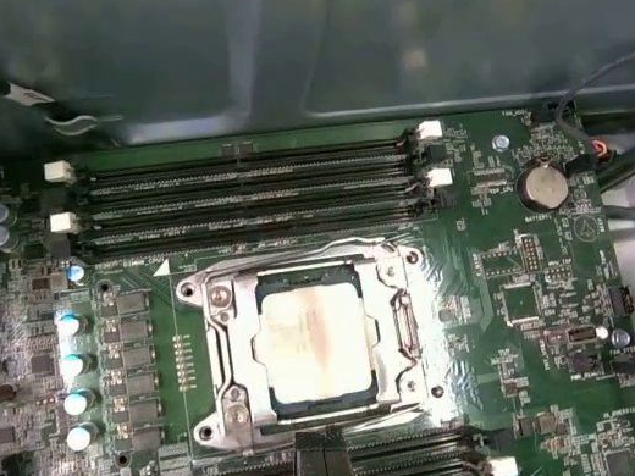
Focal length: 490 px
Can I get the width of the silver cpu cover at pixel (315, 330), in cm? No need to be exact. It measures about 9 cm.
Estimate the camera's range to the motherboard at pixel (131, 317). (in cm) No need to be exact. That's 19 cm.
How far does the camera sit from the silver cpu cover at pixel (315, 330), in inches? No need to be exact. Looks like 7 in.
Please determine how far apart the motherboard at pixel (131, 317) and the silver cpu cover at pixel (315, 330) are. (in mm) My estimate is 72 mm.
